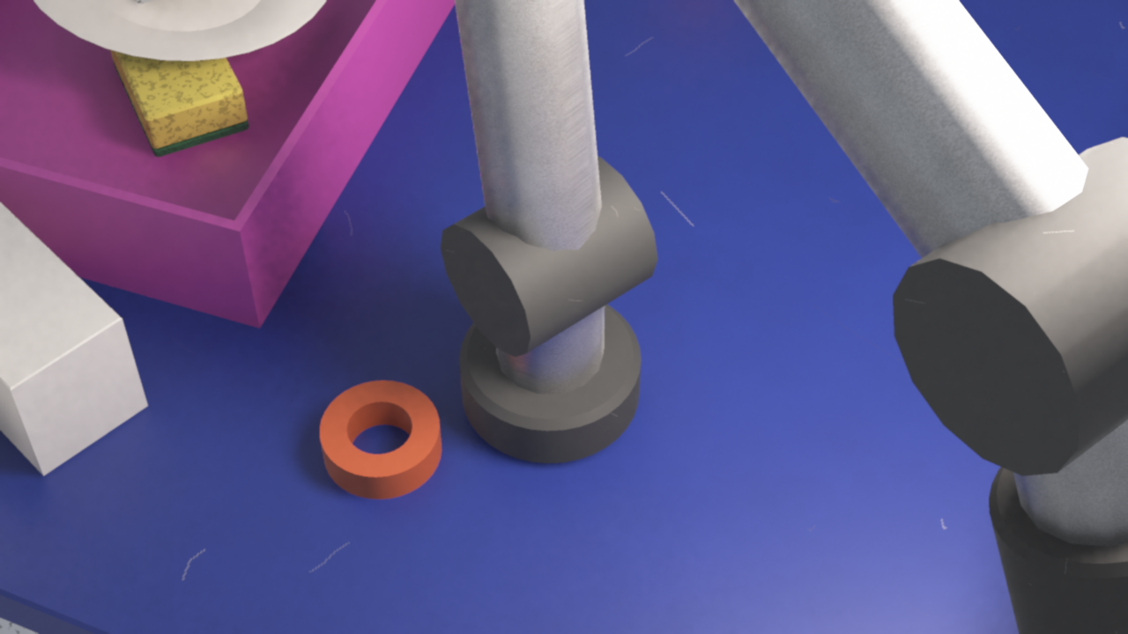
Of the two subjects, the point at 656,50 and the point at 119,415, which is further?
the point at 656,50

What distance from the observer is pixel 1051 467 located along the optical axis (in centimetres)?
49.5

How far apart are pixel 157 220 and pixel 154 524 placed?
0.503 ft

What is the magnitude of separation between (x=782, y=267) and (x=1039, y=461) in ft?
1.597

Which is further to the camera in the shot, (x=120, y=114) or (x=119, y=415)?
(x=120, y=114)

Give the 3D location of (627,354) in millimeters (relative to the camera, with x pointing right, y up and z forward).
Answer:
(32, -18, 897)

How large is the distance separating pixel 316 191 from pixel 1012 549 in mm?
529

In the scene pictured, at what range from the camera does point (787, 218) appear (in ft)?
3.291

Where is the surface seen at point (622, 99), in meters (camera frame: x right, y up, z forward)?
(0.034, 0.128, 1.065)

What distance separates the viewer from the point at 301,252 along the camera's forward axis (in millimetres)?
983

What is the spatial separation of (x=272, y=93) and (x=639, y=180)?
224 mm

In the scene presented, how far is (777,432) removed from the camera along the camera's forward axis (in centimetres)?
91.0

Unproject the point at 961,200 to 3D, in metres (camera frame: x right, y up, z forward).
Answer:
(0.110, 0.032, 0.502)

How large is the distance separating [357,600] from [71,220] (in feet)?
0.846

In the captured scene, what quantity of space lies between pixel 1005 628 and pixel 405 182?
1.342 feet

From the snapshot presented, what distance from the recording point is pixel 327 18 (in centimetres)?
110.7

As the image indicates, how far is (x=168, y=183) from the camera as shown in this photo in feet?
3.340

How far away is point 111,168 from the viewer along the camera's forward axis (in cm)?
102.6

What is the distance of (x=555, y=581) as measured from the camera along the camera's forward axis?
85.5 centimetres

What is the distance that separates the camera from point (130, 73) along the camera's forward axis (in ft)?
3.379
